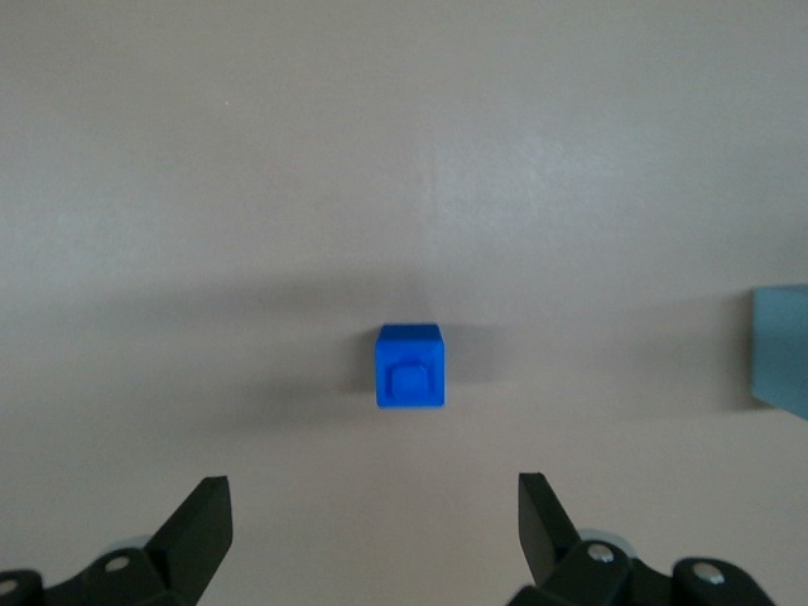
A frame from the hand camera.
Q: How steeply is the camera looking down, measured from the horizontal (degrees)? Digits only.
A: 82
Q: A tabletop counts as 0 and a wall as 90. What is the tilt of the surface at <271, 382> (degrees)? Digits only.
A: 0
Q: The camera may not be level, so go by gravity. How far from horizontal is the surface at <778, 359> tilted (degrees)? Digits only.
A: 89
